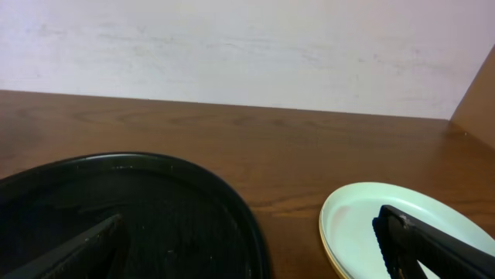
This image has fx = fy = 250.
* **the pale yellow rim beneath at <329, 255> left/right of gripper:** Right.
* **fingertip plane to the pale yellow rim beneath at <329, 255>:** 118 mm.
